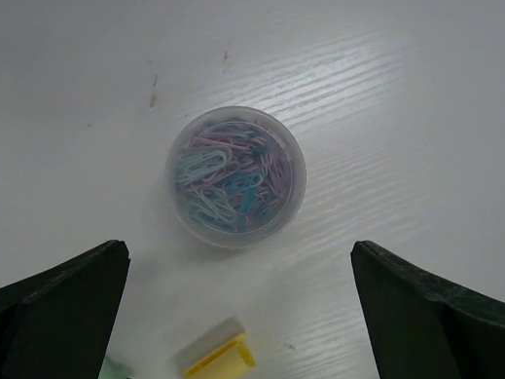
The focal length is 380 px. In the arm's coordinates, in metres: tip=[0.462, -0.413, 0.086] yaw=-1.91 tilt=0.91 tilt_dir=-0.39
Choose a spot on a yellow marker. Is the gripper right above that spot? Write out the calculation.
Yellow marker: at (215, 371)
Spot straight below the gripper: (238, 245)
Offset right in the image: about -0.013 m
Offset up in the image: about -0.066 m
Image right, in the arm's axes = (cos(yaw), sin(yaw)) = (cos(-1.91), sin(-1.91)) = (-0.333, -0.943)
Image up, in the arm's axes = (-sin(yaw), cos(yaw)) = (0.943, -0.333)
Move = offset right * image right + offset up * image up = -0.013 * (-0.333, -0.943) + (-0.066) * (0.943, -0.333) = (-0.058, 0.034) m
Target = tip + move = (0.462, -0.413) + (-0.058, 0.034) = (0.404, -0.379) m
Length of the move = sqrt((-0.058)^2 + 0.034^2) = 0.067 m
Lined up (within 0.02 m)? 0.067 >= 0.02, so no
